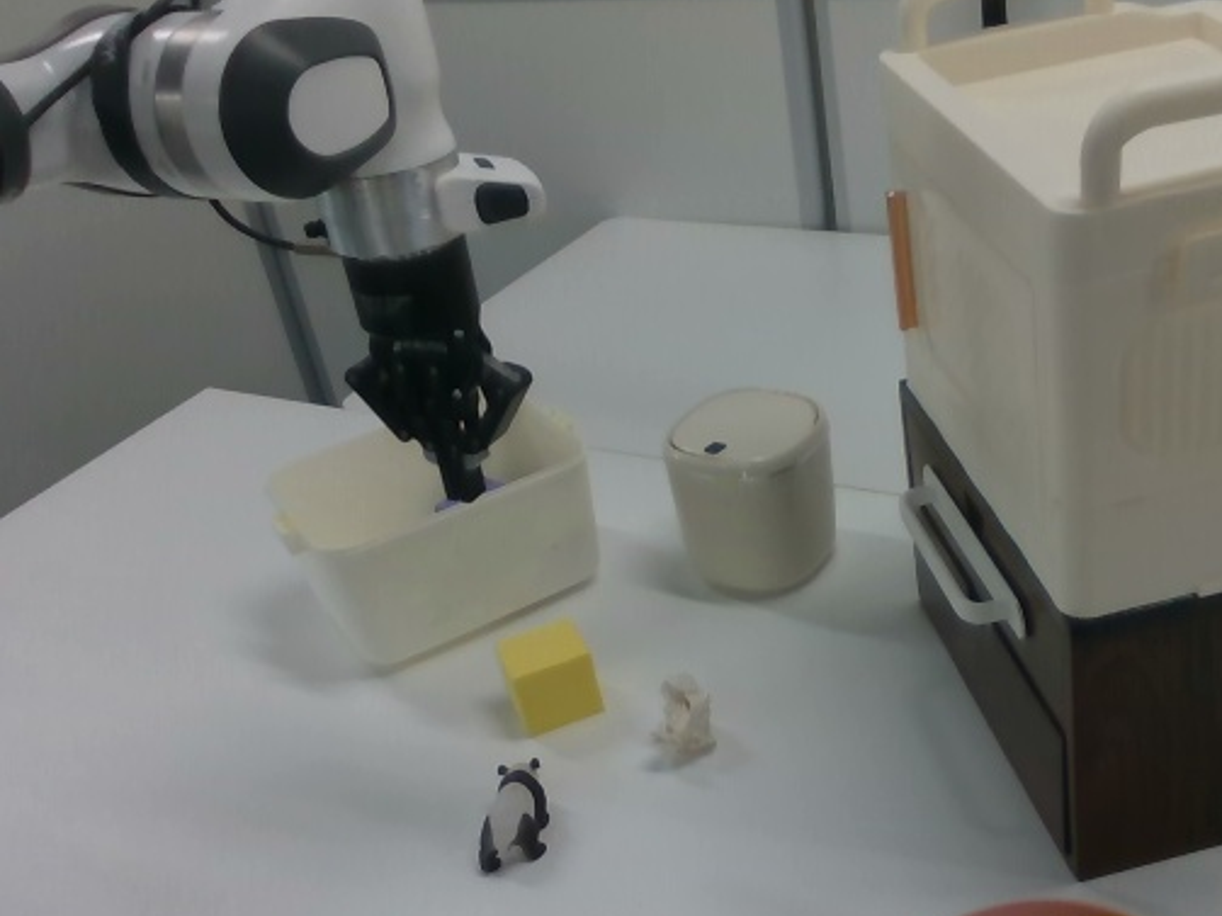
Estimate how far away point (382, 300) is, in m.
0.878
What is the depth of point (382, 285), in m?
0.872
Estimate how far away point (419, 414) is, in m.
0.942
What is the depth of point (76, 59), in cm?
76.2
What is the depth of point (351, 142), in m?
0.770
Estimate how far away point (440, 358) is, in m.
0.917
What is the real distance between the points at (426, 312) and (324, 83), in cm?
16.4
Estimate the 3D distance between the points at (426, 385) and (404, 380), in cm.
1.4
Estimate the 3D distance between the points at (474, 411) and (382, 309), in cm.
10.0
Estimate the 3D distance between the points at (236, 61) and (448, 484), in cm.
32.0
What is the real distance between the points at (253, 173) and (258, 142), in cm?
1.7
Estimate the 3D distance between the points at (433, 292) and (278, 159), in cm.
14.9
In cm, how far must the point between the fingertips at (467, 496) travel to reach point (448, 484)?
1.9
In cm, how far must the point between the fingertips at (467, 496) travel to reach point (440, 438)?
4.7
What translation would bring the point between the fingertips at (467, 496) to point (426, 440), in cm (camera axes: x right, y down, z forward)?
-2.1, -3.5, -2.9
